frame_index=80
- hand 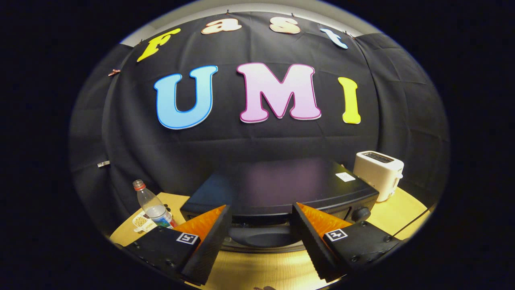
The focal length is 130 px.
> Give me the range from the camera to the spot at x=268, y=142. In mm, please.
541
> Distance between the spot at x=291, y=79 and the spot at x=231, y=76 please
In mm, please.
269
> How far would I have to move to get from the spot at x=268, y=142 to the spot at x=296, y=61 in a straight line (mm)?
488
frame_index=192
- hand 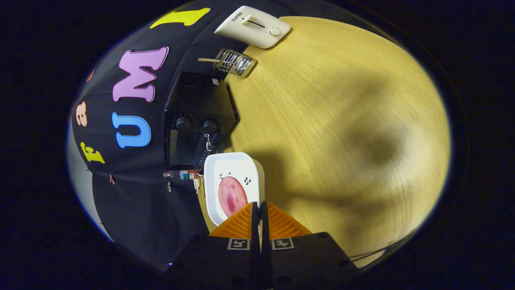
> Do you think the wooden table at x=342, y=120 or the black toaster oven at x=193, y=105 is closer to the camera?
wooden table
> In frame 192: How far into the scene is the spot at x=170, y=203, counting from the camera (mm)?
723
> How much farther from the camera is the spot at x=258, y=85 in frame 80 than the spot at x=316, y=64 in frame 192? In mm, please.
327
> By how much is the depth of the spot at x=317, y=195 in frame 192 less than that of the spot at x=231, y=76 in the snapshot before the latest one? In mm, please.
306
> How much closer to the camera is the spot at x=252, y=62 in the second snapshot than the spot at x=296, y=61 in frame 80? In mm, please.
211
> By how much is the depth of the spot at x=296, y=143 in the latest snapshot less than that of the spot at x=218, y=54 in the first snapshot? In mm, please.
237
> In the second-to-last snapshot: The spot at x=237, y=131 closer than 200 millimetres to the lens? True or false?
False
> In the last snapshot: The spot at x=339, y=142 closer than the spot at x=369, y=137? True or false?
False
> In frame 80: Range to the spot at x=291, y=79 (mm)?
498
